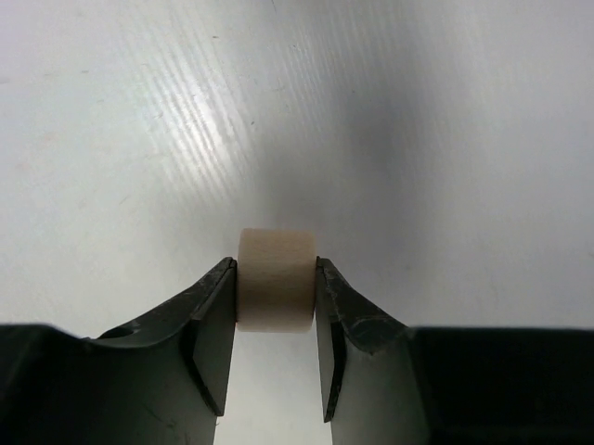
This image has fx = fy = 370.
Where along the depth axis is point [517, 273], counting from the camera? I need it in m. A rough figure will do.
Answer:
0.20 m.
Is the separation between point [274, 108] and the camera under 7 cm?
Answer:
No
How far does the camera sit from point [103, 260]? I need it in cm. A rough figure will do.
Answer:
It's roughly 20 cm from the lens.
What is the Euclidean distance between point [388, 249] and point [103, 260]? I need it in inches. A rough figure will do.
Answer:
My estimate is 6 in.
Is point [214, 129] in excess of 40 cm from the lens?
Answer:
No
